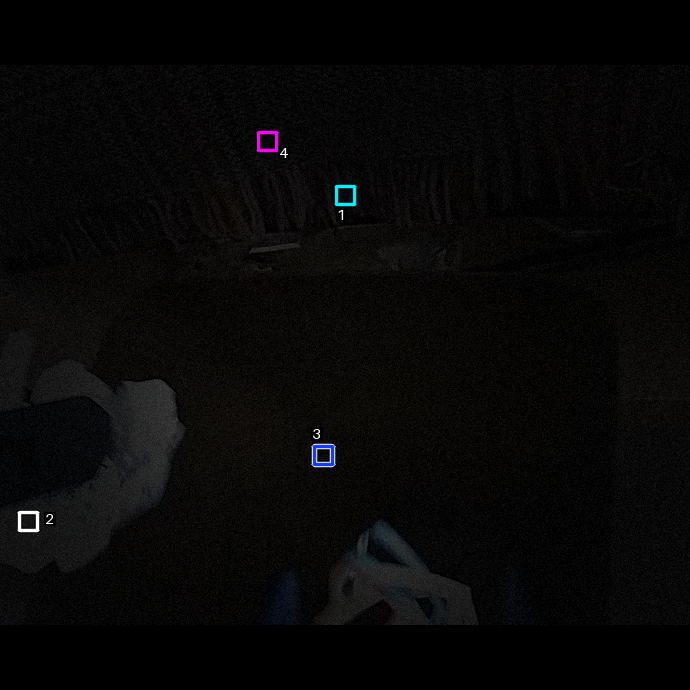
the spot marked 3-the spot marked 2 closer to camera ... the spot marked 2
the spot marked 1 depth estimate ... 0.223 m
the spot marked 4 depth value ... 0.200 m
